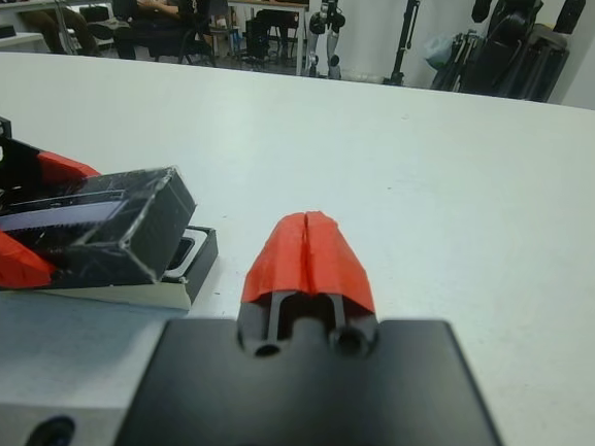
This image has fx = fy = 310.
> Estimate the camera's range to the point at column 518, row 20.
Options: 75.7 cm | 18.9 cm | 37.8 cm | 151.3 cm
151.3 cm
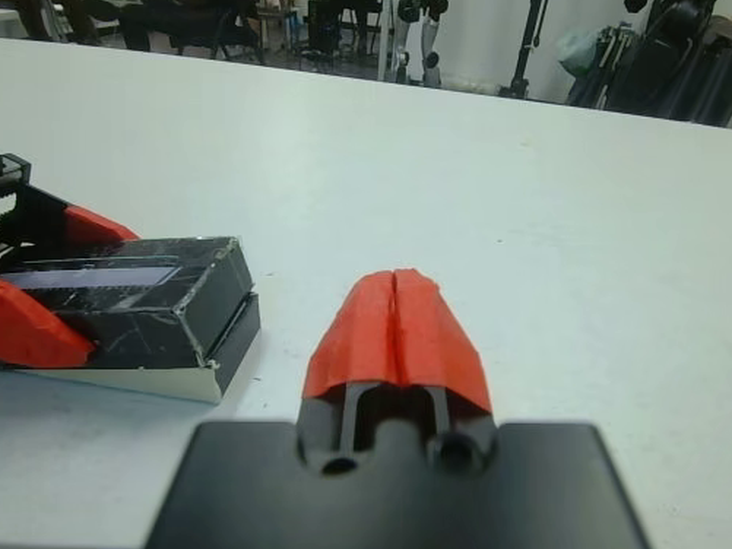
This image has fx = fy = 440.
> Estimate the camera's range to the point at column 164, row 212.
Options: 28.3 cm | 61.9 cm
28.3 cm
